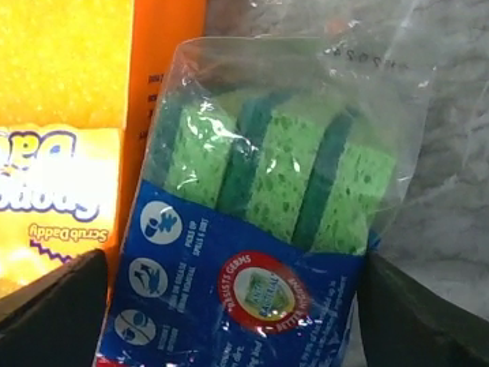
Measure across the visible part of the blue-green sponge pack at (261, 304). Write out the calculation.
True size: about 6.1 cm
Edge pixels: (120, 264), (347, 329)
Apparent size = sqrt((347 - 120)^2 + (329 - 264)^2) = 236 px
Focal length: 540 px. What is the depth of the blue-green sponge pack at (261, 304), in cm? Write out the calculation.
Distance = focal length * true size / apparent size = 540 * 6.1 / 236 = 14.0 cm
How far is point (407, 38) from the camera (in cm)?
18.1
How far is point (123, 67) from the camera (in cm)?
13.5
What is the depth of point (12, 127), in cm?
14.6
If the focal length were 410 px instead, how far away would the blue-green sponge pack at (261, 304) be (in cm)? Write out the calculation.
Distance = focal length * true size / apparent size = 410 * 6.1 / 236 = 10.6 cm
